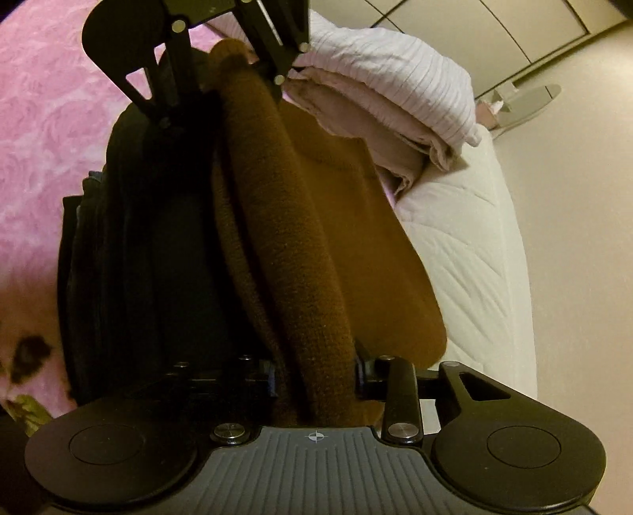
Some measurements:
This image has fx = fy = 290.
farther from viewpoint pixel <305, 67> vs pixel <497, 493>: pixel <305, 67>
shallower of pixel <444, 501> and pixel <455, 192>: pixel <444, 501>
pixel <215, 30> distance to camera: 77.1 centimetres
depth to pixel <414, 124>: 71.2 centimetres
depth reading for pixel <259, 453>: 5.0 centimetres
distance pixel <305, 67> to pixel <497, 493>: 95.2 centimetres
